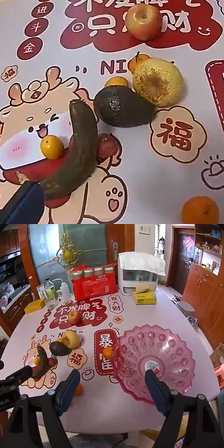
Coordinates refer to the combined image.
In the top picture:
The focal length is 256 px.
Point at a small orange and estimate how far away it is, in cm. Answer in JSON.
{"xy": [52, 146], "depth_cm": 31.3}
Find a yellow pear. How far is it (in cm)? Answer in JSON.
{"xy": [158, 87], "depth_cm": 33.8}
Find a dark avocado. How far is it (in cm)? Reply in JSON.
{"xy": [123, 107], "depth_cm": 33.0}
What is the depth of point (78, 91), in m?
0.397
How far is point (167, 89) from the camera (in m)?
0.334
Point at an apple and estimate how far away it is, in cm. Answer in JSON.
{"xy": [144, 22], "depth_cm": 42.5}
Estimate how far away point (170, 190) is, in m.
0.314
